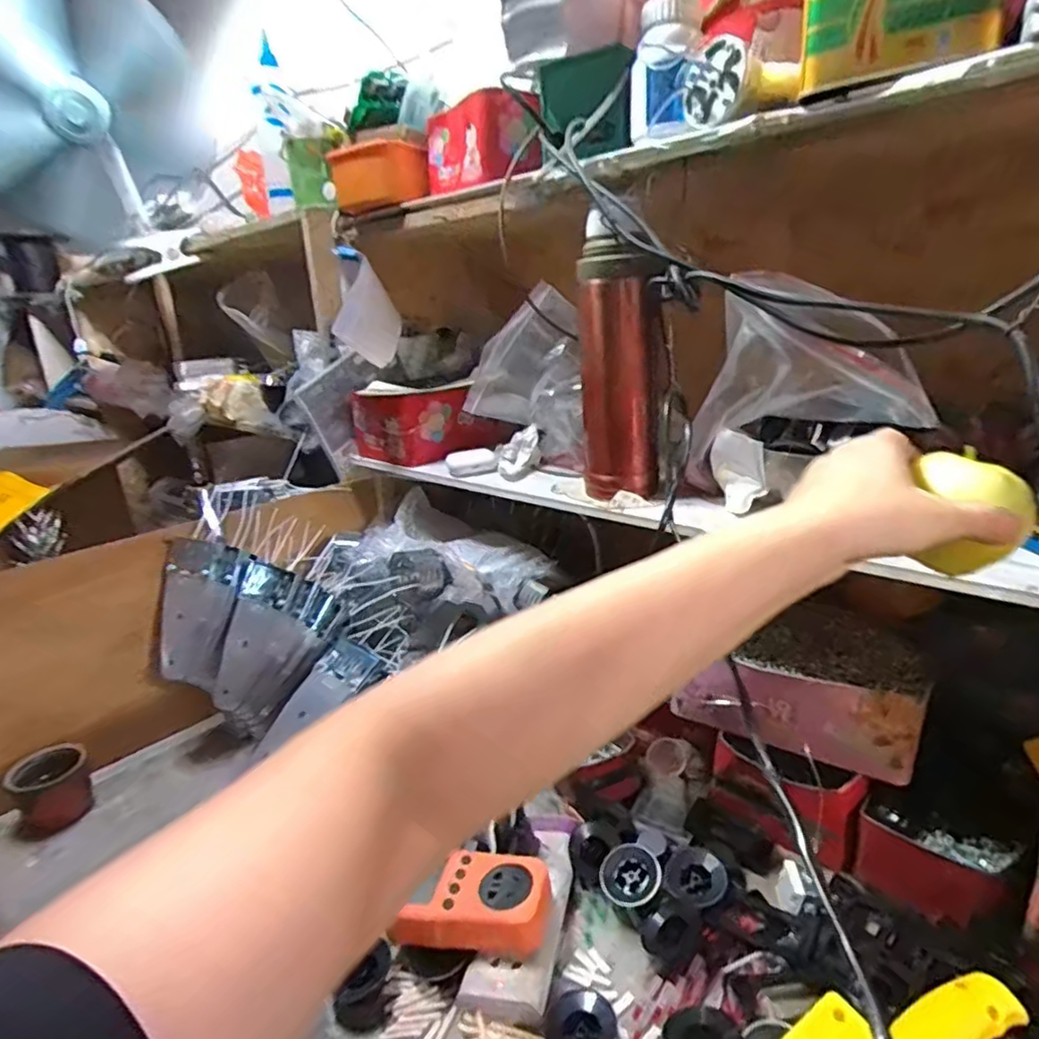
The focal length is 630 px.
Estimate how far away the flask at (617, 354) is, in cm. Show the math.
Edge pixels: (595, 209), (606, 501)
Physical size ~ 26.7 cm
Size in pixels = sqrt((606 - 595)**2 + (501 - 209)**2) = 292 px
Distance from the camera = focal length * physical size / size in pixels = 630 * 26.7 / 292 = 57.6 cm
